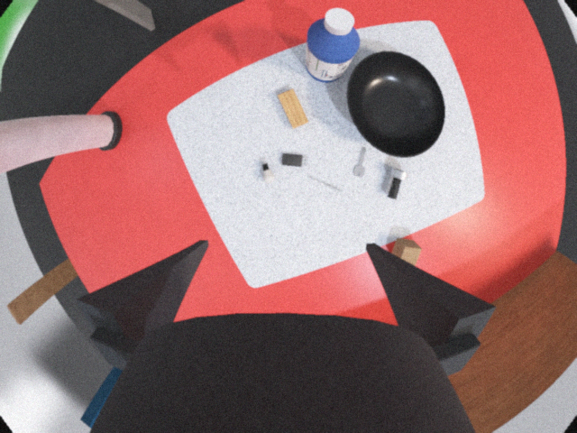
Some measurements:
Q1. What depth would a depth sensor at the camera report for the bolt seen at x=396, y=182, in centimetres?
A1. 33.6 centimeters.

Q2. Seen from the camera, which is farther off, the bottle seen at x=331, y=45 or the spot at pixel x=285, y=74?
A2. The spot at pixel x=285, y=74.

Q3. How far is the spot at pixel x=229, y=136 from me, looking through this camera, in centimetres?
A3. 34.7 centimeters.

